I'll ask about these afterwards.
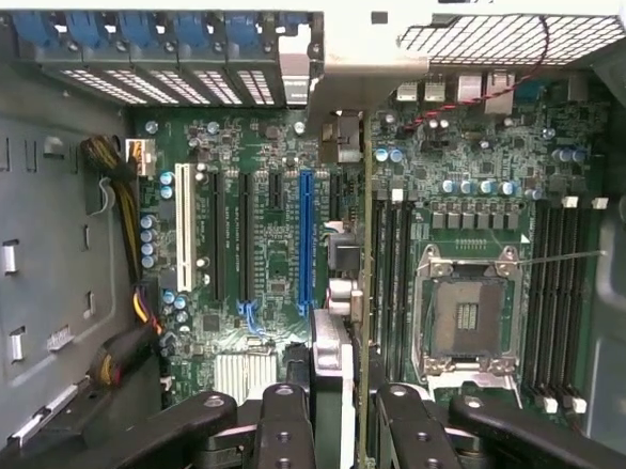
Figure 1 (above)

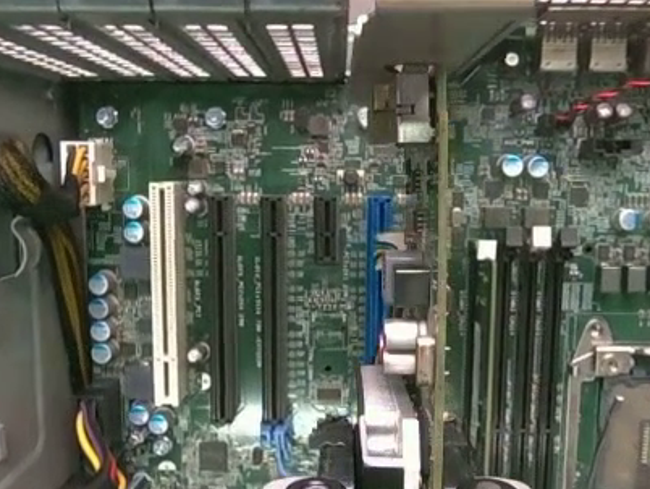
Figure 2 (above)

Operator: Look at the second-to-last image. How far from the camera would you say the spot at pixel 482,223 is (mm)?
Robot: 288 mm
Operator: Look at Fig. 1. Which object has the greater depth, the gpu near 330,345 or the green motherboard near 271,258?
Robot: The green motherboard
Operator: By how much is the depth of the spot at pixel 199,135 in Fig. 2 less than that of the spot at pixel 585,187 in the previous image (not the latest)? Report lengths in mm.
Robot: 42 mm
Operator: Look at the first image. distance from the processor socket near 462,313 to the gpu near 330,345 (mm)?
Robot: 199 mm
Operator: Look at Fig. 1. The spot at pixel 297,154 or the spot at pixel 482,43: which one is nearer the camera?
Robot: The spot at pixel 482,43
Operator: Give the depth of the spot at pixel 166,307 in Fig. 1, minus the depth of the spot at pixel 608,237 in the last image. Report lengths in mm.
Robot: 40 mm
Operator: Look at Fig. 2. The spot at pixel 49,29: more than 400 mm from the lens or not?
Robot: Nope
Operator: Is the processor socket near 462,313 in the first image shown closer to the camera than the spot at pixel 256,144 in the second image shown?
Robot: Nope
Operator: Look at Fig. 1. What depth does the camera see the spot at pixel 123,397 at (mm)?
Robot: 229 mm
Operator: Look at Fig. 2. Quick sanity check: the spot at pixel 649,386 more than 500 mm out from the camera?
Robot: Nope
